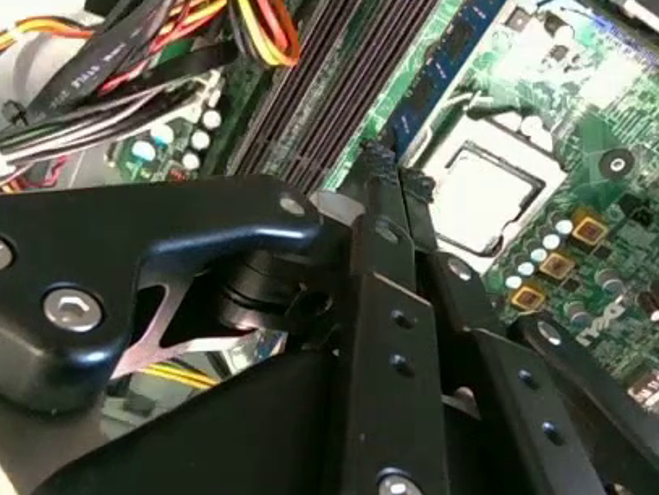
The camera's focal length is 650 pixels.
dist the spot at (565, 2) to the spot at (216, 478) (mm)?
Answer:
About 189 mm apart.
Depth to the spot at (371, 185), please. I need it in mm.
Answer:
That's 149 mm.
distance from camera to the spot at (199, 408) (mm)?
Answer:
Roughly 72 mm.
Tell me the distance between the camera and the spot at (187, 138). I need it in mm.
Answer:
I'd estimate 226 mm.
